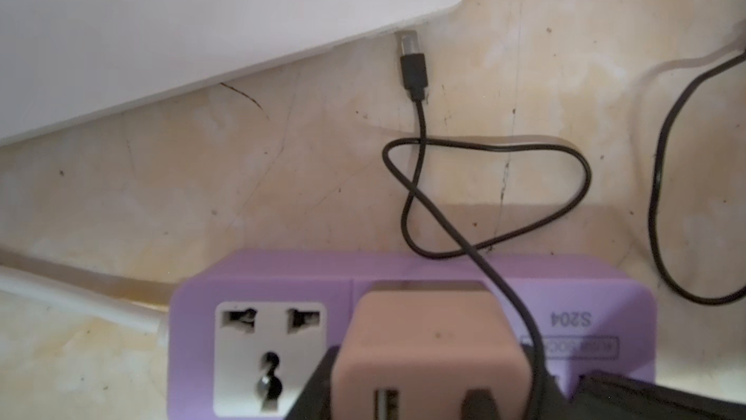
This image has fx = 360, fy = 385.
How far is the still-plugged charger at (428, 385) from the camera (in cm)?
7.2
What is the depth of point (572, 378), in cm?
11.6
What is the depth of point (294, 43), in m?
0.125
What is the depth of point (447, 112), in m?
0.144
